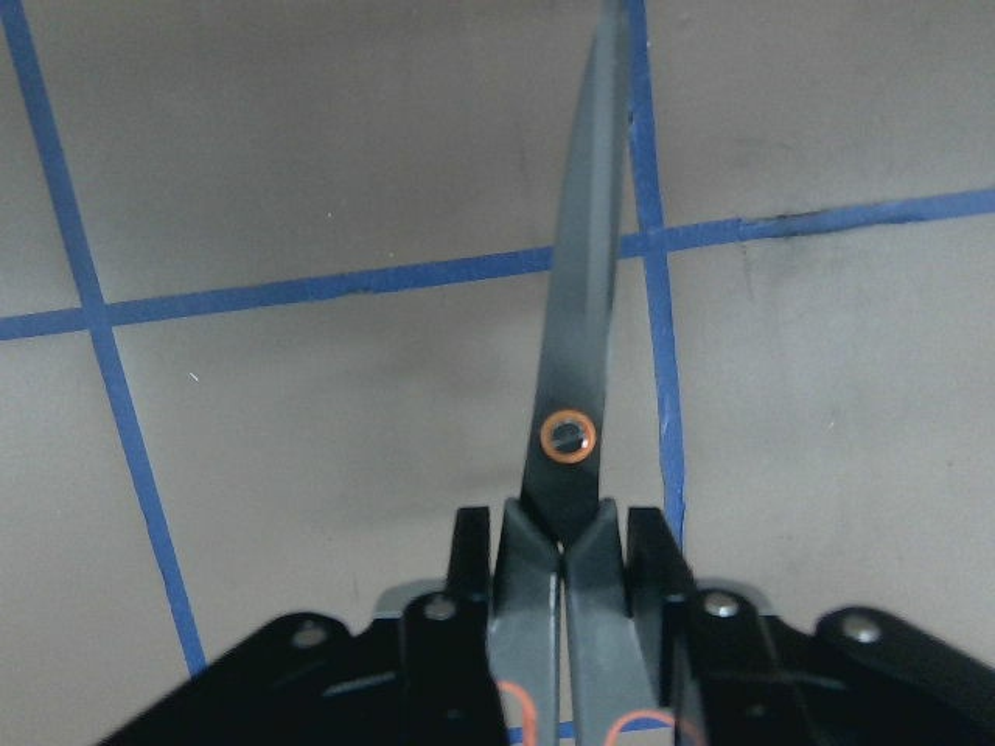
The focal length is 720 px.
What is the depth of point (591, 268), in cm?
13.8
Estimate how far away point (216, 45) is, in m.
0.284
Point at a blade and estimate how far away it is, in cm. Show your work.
Position in the image: (557, 488)
Edge pixels: (556, 537), (595, 32)
Span in the image = √((595 - 556)² + (537 - 32)²) = 507 px
Physical span ≈ 9.9 cm
Depth = focal length · physical span / span in the image = 720 · 9.9 / 507 = 14.1 cm
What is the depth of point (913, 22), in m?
0.285
